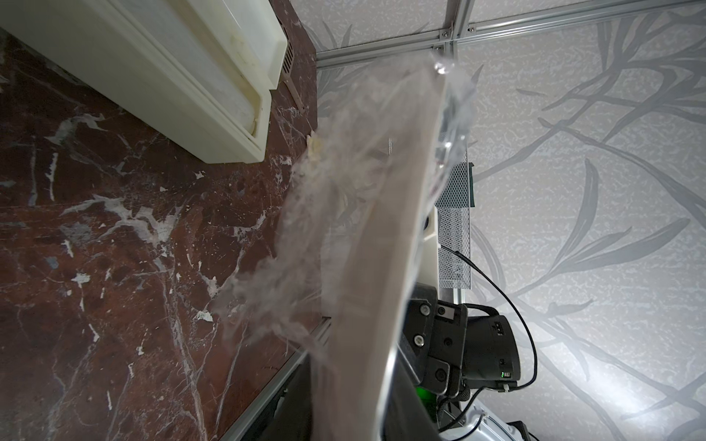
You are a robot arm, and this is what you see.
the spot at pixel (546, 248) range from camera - 0.629 meters
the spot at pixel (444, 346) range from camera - 0.189 meters
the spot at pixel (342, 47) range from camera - 0.717 meters
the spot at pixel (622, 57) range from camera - 0.594 meters
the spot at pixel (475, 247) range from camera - 0.664 meters
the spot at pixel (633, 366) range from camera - 0.587 meters
